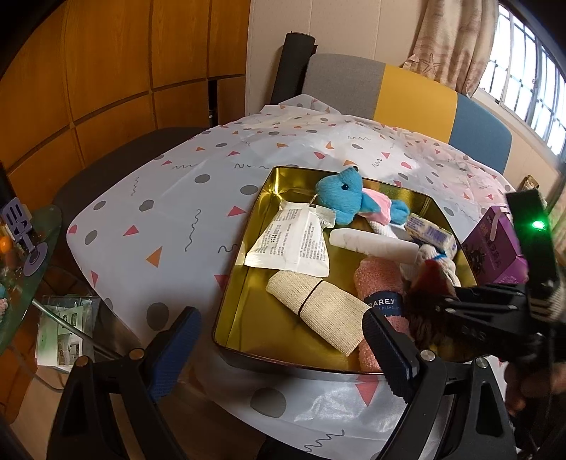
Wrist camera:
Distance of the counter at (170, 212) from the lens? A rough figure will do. 31 cm.
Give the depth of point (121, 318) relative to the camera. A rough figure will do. 20 cm.
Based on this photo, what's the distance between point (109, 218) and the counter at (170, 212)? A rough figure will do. 13 cm.
